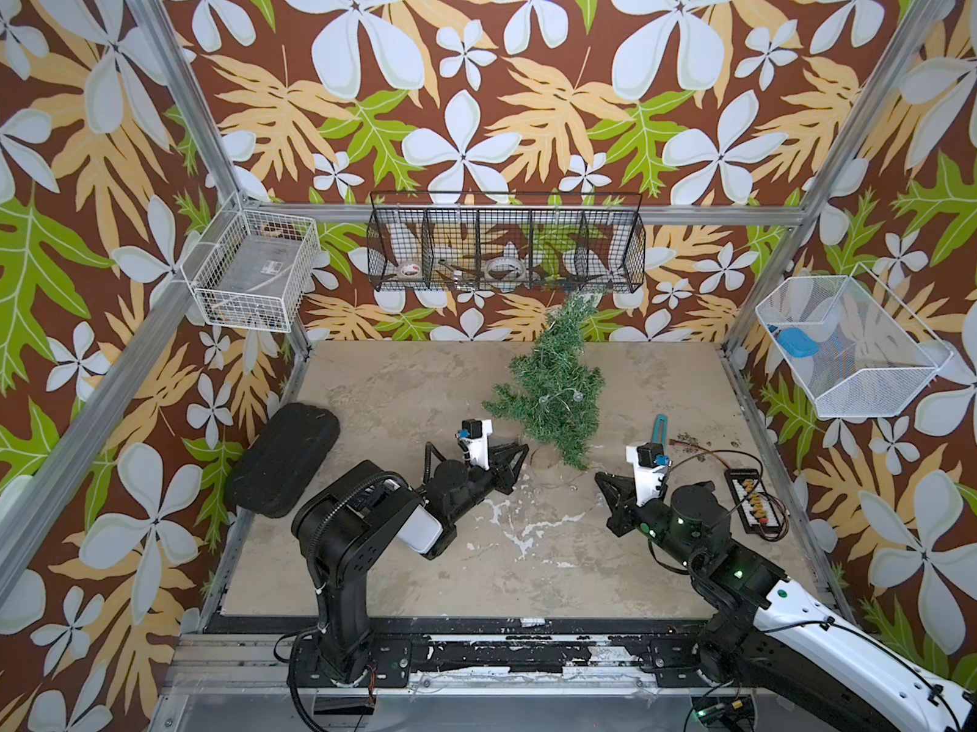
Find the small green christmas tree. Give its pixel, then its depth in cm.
(553, 399), 78.4 cm
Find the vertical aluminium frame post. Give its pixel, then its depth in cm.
(798, 232), 97.7 cm
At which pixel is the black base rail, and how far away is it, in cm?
(632, 651), 77.2 cm
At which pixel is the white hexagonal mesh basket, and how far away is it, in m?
(872, 355), 0.800 m
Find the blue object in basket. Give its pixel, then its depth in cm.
(795, 340), 88.1 cm
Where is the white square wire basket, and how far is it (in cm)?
(254, 268), 87.5 cm
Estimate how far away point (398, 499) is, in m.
0.542
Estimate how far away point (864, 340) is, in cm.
81.6
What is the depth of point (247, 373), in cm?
101.3
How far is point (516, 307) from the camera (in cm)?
117.2
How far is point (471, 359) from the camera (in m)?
1.216
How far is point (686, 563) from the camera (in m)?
0.617
